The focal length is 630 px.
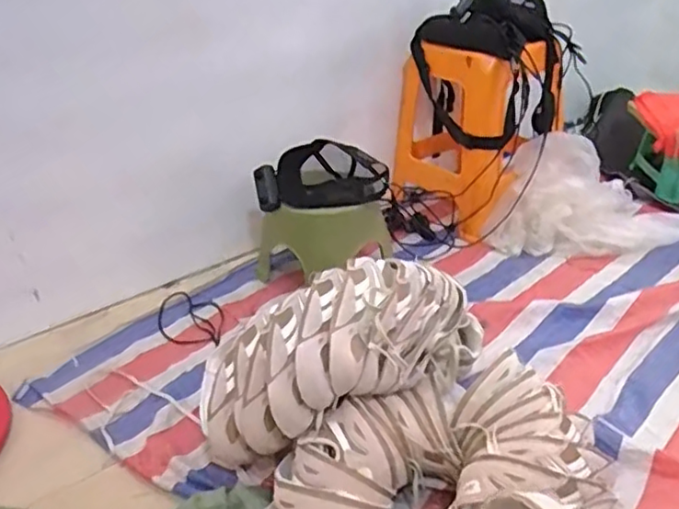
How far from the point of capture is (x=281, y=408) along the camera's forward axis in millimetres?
917

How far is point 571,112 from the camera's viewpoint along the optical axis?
6.651 ft

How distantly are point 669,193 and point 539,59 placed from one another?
23.59 inches

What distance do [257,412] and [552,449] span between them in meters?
0.419

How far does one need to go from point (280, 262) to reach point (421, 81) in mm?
634

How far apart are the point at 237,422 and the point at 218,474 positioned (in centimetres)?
19.7

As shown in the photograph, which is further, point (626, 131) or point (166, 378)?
point (626, 131)

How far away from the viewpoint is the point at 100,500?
108.9 cm

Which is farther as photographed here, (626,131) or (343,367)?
(626,131)

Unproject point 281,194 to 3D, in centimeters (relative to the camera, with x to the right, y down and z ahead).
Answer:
(-13.8, -14.3, 148.8)

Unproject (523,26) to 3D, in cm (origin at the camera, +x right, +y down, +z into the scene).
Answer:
(46.1, -57.4, 157.7)

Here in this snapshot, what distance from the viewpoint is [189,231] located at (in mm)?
1981

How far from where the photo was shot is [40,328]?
5.444 ft

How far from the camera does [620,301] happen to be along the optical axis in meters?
1.384

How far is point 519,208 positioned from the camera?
1.617 m

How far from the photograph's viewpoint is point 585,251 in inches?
62.93

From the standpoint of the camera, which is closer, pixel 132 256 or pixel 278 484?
pixel 278 484

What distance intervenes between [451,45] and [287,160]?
55.9 centimetres

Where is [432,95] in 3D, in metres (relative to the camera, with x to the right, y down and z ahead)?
(0.264, -0.452, 1.778)

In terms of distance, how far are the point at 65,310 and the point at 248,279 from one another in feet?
1.688

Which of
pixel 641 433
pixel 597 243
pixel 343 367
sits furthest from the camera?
pixel 597 243

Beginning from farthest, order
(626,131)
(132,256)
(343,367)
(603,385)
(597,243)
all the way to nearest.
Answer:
(626,131) > (132,256) > (597,243) > (603,385) > (343,367)

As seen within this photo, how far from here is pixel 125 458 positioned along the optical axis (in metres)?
1.143
